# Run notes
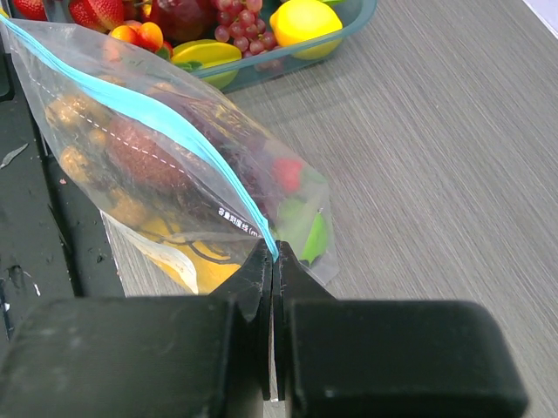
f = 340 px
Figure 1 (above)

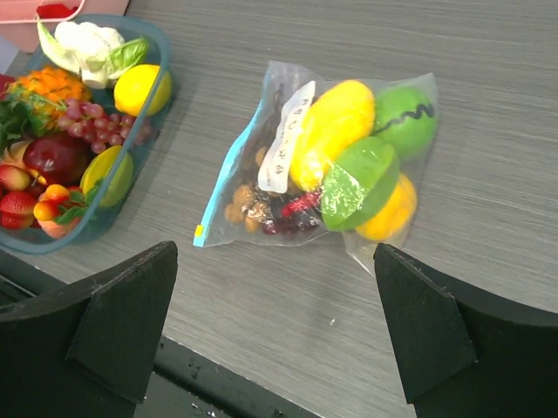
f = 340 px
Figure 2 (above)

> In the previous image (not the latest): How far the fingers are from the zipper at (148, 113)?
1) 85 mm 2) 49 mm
1
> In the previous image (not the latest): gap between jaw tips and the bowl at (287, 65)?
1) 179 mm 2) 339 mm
2
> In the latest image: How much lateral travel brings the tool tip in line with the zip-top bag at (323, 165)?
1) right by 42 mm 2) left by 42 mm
1
